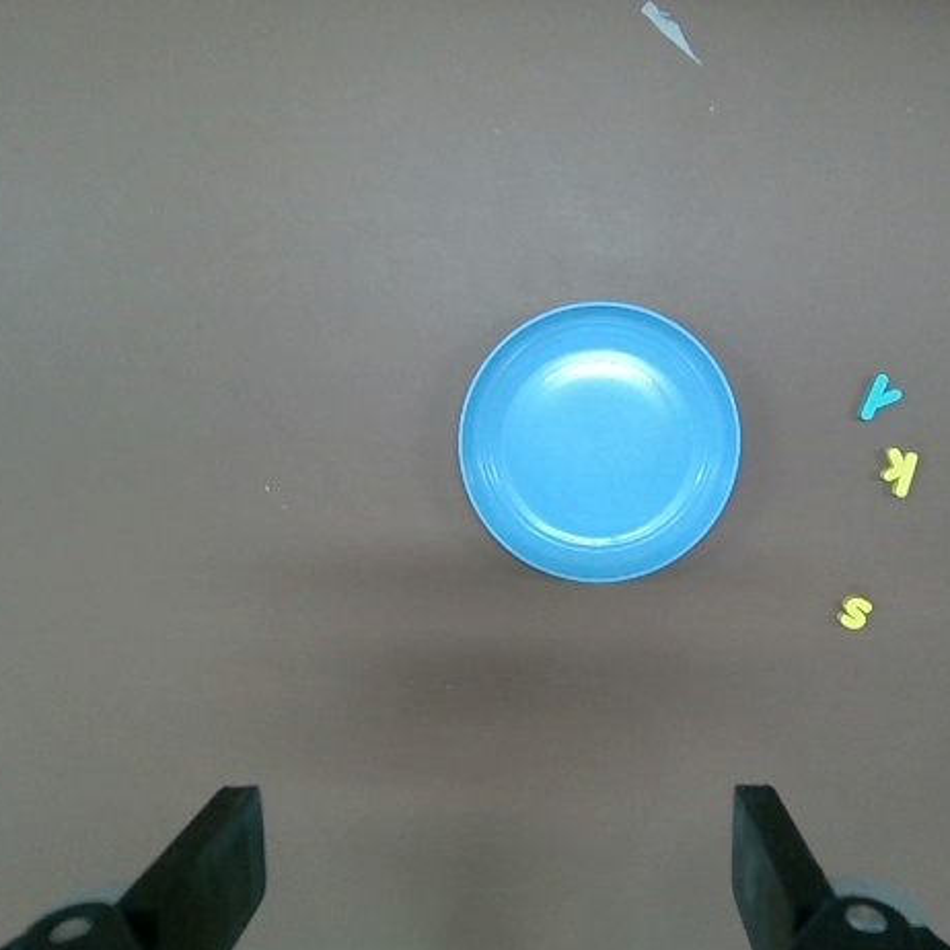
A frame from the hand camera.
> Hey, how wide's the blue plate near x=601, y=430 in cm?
19.7 cm.
